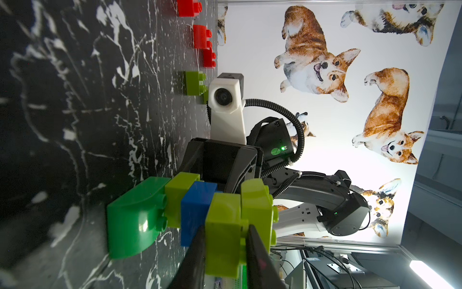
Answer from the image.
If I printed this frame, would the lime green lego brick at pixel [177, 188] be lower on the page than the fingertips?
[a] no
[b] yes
a
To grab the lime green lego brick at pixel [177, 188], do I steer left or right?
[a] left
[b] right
a
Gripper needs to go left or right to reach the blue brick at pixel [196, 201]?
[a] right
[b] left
b
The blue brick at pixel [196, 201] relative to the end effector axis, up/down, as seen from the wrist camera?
Up: 0.8 cm
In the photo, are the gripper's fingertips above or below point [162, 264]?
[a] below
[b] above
b
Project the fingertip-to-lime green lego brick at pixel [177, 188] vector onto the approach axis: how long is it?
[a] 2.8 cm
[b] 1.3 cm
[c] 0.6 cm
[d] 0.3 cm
a
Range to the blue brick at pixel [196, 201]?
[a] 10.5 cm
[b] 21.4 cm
a
